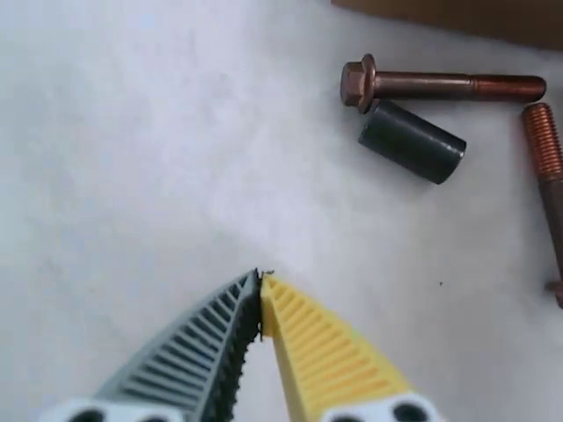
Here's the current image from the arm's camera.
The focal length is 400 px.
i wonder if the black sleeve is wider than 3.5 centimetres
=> no
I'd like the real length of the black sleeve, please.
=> about 3.5 centimetres
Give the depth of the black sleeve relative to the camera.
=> about 14.0 centimetres
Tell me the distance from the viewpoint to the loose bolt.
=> about 14.7 centimetres
